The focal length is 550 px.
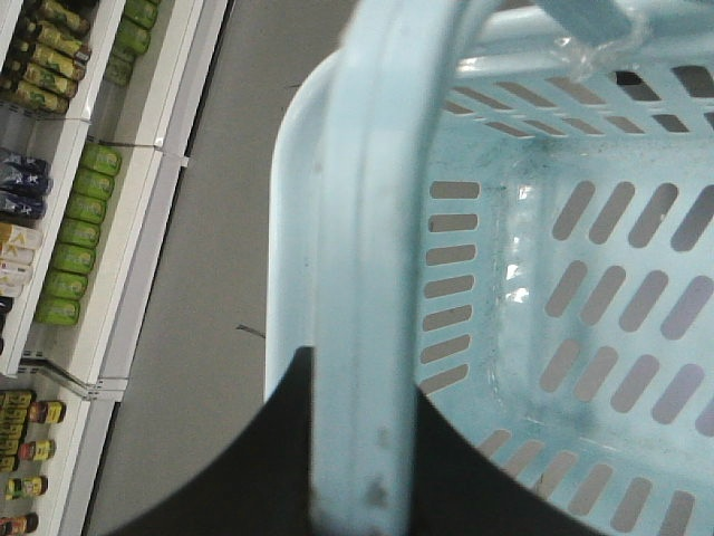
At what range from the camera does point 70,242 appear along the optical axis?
202.8cm

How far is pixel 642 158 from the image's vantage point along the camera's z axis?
10.37 inches

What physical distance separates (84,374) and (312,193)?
205.4cm

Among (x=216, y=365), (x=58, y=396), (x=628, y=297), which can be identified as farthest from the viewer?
(x=58, y=396)

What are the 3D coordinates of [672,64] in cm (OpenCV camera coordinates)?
(8.6, -4.8, 14.8)

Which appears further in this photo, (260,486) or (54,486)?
(54,486)

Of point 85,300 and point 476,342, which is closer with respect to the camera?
point 476,342

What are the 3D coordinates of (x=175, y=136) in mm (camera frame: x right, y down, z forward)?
(-643, -407, 2092)

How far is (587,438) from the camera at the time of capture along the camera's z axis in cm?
28.5

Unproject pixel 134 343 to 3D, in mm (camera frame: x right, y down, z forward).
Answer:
(-791, 370, 2076)

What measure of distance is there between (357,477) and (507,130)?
22.5 centimetres

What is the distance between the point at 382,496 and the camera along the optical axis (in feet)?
0.24

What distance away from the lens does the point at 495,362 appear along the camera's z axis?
31.2 cm

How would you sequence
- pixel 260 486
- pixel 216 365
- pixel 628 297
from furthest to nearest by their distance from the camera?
pixel 216 365 > pixel 628 297 > pixel 260 486

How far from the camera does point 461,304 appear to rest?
29.6cm

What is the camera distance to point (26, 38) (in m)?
1.81

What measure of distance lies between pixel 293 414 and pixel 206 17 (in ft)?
7.49

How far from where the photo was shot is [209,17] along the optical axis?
6.996 feet

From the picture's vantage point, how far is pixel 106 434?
207.9 centimetres

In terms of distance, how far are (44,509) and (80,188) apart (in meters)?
1.15

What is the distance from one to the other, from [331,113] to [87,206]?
2.20 meters

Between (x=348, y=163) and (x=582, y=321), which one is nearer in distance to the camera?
(x=348, y=163)

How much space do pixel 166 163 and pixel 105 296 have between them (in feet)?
1.76
